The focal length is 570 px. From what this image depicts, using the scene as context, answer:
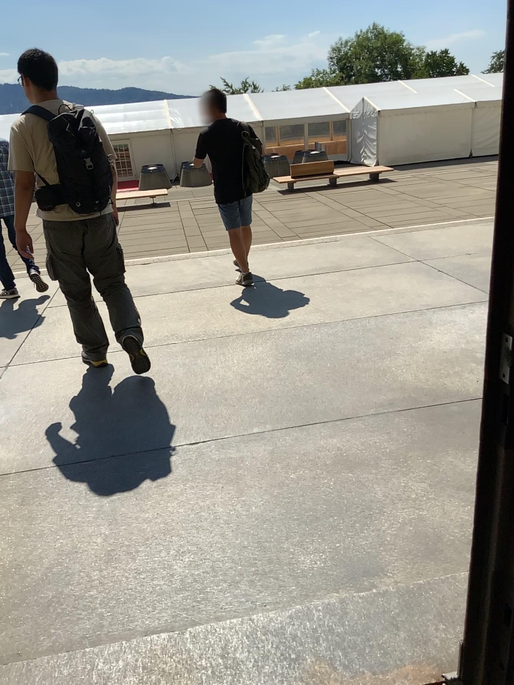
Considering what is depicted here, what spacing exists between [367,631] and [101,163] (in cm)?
251

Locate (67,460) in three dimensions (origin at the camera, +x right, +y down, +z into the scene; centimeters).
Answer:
(-87, 58, 262)

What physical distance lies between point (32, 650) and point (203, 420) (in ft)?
4.58

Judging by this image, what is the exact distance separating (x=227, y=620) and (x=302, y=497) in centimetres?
63

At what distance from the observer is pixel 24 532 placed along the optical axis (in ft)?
7.06

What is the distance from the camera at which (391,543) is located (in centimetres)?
192

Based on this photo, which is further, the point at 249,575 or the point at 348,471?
the point at 348,471

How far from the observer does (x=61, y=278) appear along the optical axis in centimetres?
336

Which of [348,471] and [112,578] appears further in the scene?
[348,471]

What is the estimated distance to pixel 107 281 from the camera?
3375 mm

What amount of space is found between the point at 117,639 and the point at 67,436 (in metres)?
1.38

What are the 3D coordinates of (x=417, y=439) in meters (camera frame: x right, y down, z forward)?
(0.72, 0.46, 2.52)

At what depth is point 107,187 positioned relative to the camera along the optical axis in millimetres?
3068

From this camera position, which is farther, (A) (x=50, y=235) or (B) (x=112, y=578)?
(A) (x=50, y=235)

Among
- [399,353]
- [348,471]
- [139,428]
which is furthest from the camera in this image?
[399,353]

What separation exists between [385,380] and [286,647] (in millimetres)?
1763

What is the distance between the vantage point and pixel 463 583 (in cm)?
171

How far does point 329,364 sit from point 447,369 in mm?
673

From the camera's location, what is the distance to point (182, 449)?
2.61 metres

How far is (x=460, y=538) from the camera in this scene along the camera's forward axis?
1.92 m

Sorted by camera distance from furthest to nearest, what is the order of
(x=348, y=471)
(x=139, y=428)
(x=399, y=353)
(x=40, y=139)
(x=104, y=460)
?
(x=399, y=353), (x=40, y=139), (x=139, y=428), (x=104, y=460), (x=348, y=471)

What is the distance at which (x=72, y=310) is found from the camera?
11.4ft

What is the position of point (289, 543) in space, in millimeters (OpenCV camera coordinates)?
(115, 722, 1968)
